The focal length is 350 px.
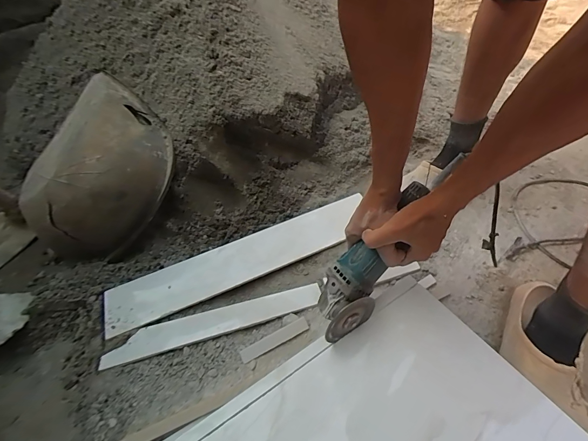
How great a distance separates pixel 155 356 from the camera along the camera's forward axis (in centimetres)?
64.4

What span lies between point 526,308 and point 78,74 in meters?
1.133

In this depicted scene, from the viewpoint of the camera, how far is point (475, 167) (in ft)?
1.177

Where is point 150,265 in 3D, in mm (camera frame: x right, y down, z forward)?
(-308, 99, 798)

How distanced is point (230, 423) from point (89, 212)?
48.3 cm

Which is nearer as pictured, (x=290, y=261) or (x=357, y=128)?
(x=290, y=261)

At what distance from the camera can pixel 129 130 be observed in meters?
0.759

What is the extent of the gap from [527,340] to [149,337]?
0.632 meters

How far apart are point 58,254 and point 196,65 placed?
20.99 inches

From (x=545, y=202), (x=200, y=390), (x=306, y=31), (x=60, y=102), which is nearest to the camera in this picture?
(x=200, y=390)

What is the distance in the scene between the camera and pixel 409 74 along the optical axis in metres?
0.359

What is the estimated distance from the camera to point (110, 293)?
2.446 ft

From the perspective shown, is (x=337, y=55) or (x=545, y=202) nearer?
(x=545, y=202)

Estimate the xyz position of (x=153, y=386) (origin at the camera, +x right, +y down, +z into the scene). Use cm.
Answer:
(-23.1, 27.6, 60.8)

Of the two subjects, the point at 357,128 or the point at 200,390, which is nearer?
the point at 200,390

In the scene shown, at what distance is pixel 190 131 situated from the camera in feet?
2.635

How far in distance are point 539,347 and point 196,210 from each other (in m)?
0.704

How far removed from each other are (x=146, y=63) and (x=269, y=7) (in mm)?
327

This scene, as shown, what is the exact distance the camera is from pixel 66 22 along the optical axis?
3.228ft

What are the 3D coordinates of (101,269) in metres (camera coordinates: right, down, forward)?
(-0.398, 0.102, 0.775)

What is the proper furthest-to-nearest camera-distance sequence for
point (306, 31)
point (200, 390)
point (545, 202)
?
point (306, 31), point (545, 202), point (200, 390)

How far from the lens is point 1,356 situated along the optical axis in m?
0.703

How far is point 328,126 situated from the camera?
931mm
